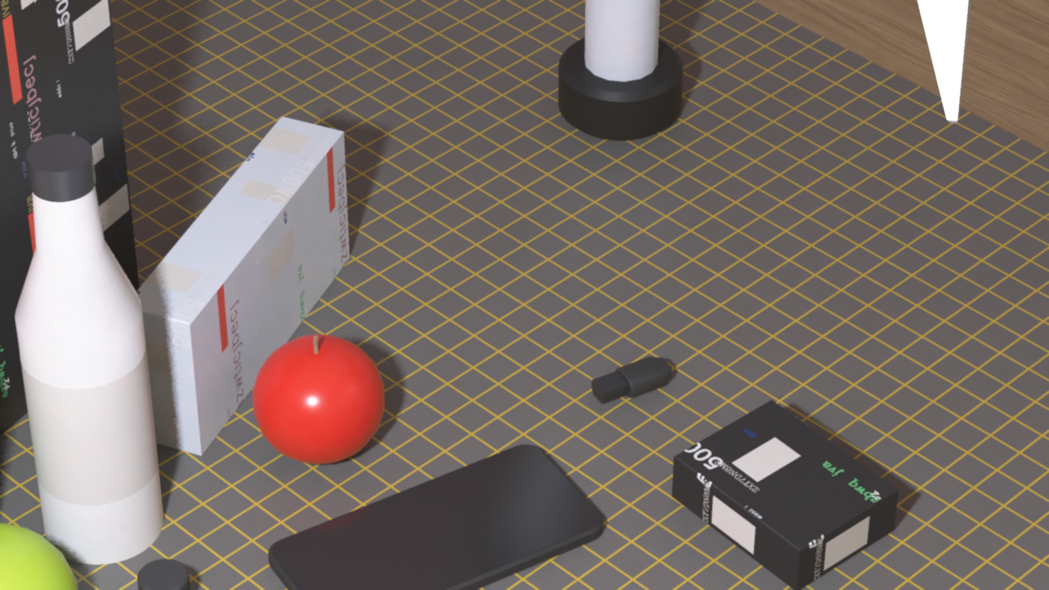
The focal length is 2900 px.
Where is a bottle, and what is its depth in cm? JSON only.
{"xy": [85, 370], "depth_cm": 136.9}
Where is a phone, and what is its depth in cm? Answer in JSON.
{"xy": [446, 530], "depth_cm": 145.5}
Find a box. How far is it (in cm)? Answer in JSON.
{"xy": [243, 280], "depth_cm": 150.6}
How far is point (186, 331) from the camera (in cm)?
145.9
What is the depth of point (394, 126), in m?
1.74
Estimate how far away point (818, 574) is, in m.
1.44
